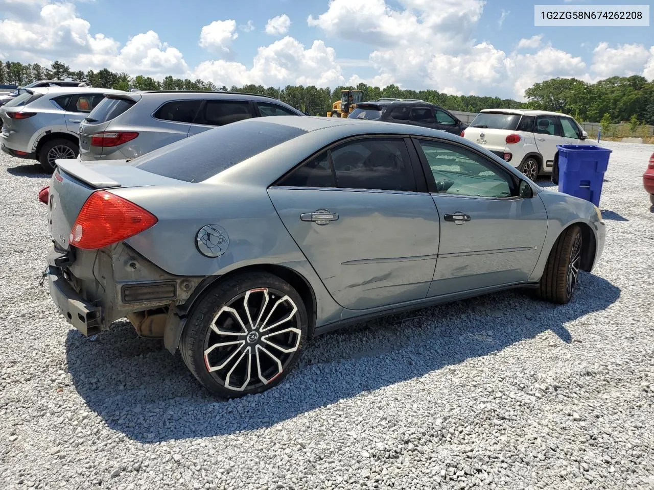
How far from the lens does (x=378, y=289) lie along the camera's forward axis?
11.3 feet

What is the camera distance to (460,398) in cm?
314

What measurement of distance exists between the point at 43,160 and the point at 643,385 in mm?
10930

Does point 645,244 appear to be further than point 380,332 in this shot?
Yes

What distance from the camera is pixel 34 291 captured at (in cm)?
439

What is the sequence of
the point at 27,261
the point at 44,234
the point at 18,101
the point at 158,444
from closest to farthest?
the point at 158,444, the point at 27,261, the point at 44,234, the point at 18,101

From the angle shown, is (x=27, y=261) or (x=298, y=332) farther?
(x=27, y=261)

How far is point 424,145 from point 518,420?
192cm

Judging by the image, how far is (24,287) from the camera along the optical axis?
4477 mm

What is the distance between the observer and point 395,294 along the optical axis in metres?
3.57

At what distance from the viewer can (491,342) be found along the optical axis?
3918 millimetres

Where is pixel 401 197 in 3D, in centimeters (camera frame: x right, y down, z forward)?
(49, -31, 348)

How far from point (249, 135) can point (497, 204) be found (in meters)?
1.95

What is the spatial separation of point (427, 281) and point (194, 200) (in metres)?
1.78

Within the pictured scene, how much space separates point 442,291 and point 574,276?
167 centimetres

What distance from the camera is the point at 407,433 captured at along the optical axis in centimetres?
277

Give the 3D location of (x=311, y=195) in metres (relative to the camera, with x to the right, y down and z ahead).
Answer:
(-0.09, -0.29, 3.10)

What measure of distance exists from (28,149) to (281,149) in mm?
9245

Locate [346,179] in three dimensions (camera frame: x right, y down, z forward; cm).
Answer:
(12, -41, 331)

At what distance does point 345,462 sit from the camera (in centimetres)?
254

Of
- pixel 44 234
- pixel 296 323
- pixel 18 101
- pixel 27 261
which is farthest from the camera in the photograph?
pixel 18 101

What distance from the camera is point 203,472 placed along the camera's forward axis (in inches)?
95.3

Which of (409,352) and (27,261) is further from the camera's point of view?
(27,261)
